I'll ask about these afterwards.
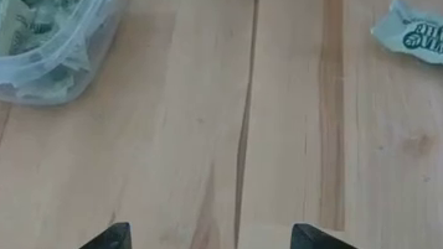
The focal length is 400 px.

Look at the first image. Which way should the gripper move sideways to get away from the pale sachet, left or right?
Left.
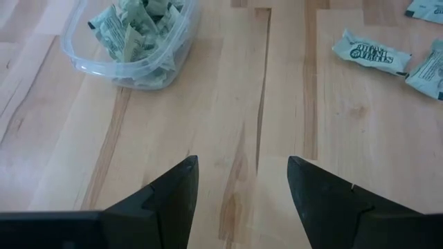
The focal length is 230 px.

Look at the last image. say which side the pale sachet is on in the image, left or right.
Right.
